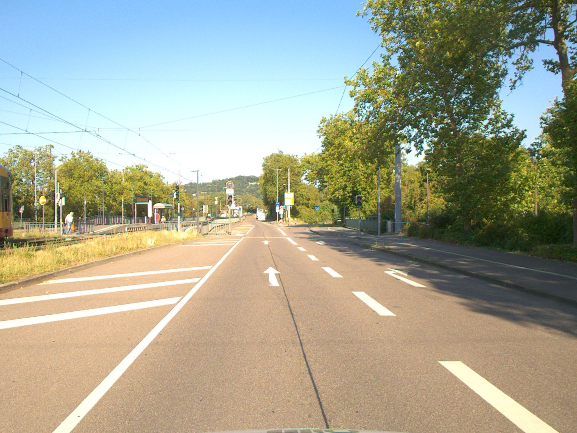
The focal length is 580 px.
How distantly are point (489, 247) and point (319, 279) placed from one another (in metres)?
12.0

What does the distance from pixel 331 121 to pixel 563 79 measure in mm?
55844

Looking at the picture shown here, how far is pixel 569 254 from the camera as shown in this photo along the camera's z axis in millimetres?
17909

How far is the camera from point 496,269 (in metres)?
15.4

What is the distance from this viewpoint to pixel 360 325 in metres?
8.20

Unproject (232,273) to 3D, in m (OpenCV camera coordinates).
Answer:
(-1.46, 1.43, 15.32)

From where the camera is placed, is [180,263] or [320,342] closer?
[320,342]

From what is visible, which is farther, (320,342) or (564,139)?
(564,139)

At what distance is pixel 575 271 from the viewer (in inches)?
566

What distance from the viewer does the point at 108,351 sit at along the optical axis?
647 cm

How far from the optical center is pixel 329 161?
7425 cm

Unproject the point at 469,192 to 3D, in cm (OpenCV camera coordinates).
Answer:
(845, -109, 2732)

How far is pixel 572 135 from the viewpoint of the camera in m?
18.9

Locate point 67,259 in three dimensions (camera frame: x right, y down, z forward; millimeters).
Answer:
(-6074, 1124, 15917)

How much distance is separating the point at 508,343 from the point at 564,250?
12.5 m

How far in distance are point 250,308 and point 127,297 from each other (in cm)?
256

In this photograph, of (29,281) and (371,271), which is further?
(371,271)

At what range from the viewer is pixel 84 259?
659 inches

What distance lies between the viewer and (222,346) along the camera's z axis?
6.88 metres

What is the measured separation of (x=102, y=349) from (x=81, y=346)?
38cm

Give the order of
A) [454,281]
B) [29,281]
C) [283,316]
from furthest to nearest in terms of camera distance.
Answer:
1. [454,281]
2. [29,281]
3. [283,316]

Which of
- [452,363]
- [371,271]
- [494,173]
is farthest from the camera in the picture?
[494,173]

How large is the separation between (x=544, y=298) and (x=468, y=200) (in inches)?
709
